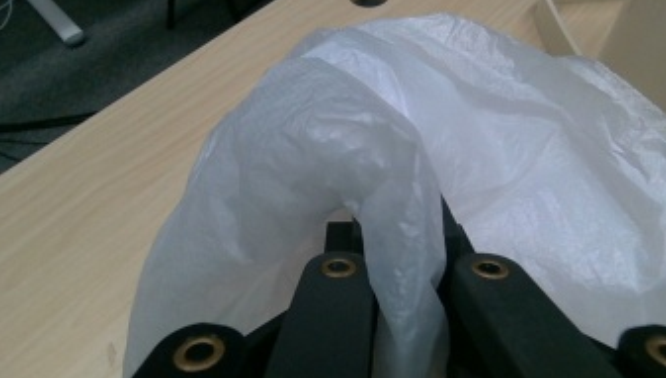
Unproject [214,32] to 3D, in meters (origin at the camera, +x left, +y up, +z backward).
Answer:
(0.412, 0.546, -1.499)

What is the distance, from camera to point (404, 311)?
0.245ft

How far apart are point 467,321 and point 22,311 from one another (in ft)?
1.214

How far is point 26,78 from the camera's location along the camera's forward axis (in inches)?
56.58

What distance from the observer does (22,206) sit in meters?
0.381

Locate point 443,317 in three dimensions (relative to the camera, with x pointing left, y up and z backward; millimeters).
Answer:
(-20, -23, -77)

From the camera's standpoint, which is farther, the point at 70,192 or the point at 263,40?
the point at 263,40

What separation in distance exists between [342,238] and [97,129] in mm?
412

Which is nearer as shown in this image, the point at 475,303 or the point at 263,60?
the point at 475,303

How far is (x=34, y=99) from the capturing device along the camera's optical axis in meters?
1.378

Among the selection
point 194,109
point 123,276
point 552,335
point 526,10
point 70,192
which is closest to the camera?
point 552,335

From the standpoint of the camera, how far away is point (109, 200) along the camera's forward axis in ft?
1.239

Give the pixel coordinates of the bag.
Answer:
[489, 141]

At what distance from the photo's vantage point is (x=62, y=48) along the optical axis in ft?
4.955

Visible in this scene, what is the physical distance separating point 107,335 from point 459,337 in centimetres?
31.2

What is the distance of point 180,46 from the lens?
1.472m

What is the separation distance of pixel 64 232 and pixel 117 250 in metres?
0.054

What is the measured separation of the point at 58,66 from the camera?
57.47 inches
